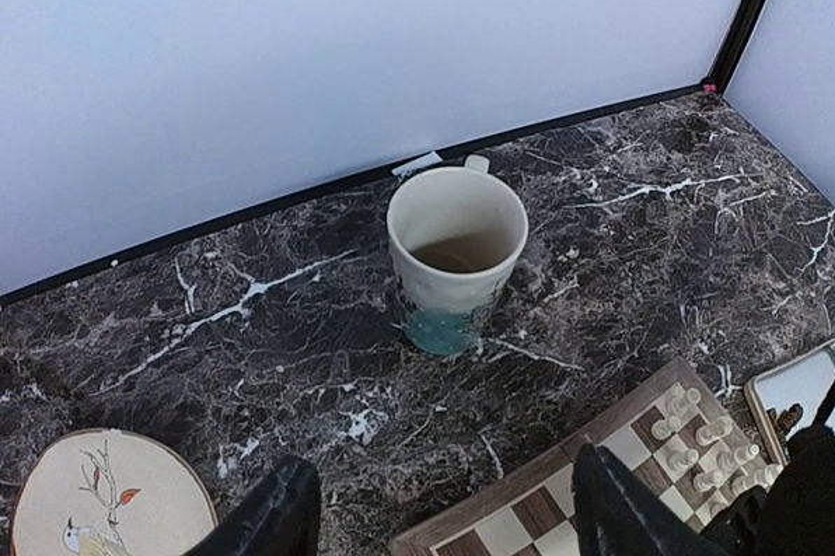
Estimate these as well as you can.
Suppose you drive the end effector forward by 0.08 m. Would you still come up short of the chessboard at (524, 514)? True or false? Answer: True.
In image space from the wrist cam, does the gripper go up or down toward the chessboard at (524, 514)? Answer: Down.
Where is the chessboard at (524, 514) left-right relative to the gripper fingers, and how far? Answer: Right 0.058 m.
